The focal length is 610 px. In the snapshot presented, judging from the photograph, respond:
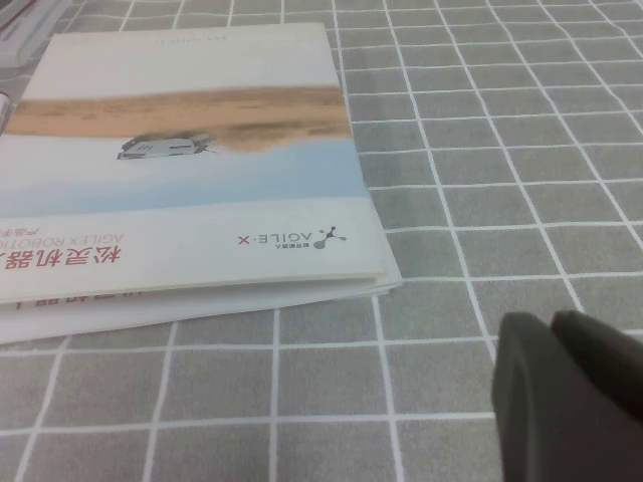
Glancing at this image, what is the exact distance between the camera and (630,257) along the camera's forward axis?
313 mm

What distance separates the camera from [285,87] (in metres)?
0.416

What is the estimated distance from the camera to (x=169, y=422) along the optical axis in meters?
0.249

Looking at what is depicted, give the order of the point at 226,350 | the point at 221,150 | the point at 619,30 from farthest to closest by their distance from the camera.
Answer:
1. the point at 619,30
2. the point at 221,150
3. the point at 226,350

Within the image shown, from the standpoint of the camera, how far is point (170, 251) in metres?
0.294

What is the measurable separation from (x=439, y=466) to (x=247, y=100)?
0.872 feet

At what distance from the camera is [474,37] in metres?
0.518

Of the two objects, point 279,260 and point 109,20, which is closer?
point 279,260

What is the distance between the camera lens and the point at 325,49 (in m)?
0.460

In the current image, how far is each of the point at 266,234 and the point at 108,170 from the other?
0.110 metres

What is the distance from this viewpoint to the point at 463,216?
34.1 centimetres

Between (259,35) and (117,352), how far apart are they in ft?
0.985

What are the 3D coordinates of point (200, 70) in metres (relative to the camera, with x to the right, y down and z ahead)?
(-0.081, -0.127, 0.437)

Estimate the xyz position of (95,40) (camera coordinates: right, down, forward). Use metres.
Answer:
(-0.170, -0.163, 0.480)

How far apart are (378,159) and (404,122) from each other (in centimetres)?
5.0

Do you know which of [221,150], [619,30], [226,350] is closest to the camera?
[226,350]

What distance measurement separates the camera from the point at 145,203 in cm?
32.3

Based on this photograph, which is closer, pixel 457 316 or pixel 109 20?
pixel 457 316

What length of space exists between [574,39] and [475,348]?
0.354 m

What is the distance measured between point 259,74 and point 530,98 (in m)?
0.195

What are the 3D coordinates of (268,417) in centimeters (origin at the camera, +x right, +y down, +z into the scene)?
(-1.8, 7.0, 24.9)

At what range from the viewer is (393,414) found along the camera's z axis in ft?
0.816
